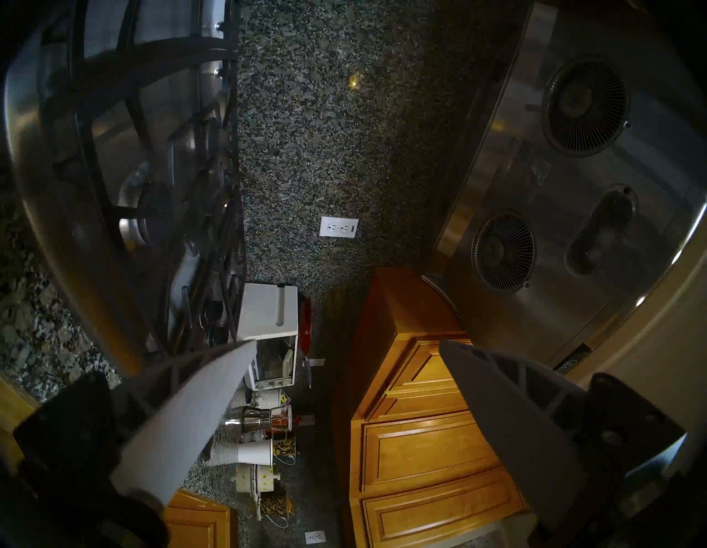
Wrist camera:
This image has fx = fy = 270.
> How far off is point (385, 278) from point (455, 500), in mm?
1354 mm
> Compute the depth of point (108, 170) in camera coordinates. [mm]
151 mm
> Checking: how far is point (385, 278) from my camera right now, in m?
0.907 m
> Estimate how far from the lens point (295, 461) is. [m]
1.475 m
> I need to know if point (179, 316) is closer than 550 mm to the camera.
yes
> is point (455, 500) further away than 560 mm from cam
yes
